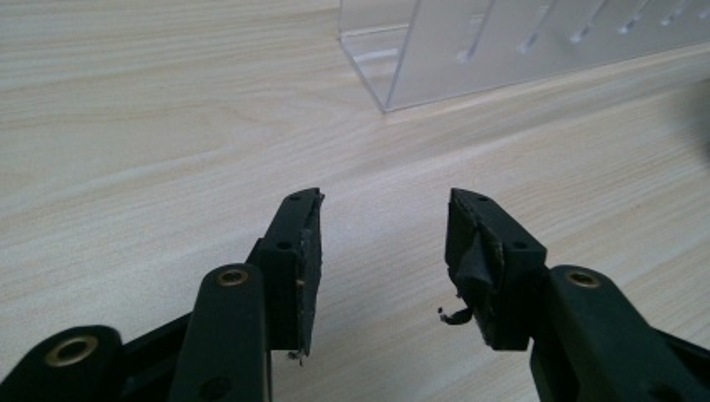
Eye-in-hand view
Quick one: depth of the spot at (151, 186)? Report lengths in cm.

15.0 centimeters

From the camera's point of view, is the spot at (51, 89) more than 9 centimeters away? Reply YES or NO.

YES

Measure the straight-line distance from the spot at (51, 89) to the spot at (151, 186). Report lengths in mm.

75 millimeters

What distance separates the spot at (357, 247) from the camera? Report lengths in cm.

15.0 centimeters

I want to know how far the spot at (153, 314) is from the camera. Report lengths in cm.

12.5 centimeters

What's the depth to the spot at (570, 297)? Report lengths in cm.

6.4 centimeters

